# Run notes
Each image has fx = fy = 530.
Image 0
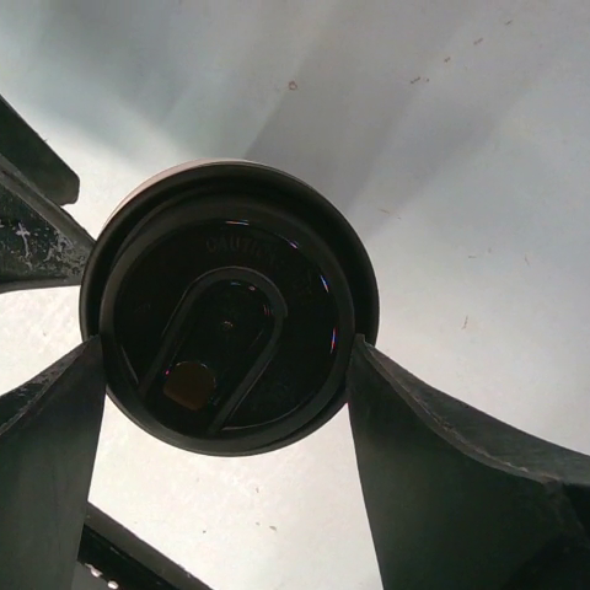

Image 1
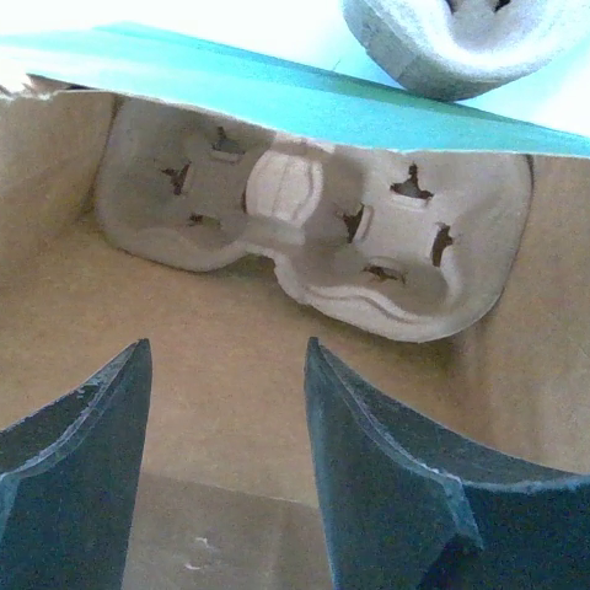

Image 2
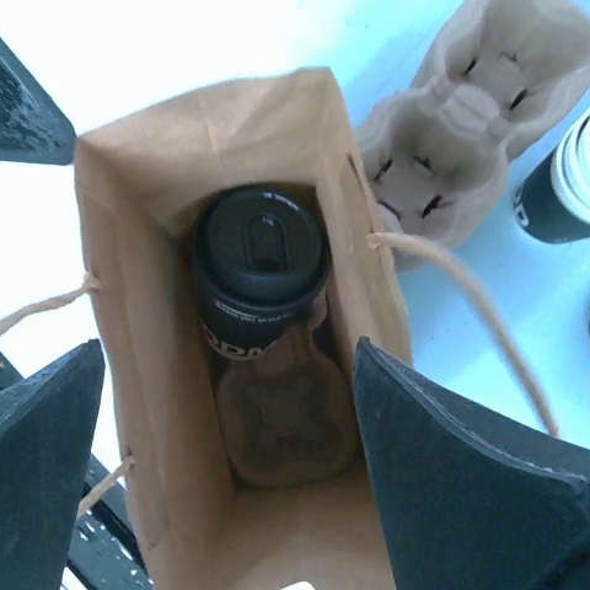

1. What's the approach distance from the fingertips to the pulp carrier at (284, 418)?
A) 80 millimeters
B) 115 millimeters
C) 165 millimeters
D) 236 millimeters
B
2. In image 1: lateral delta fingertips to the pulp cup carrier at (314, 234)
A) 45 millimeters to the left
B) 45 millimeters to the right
B
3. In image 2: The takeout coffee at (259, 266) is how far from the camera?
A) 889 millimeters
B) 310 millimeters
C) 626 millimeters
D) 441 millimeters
B
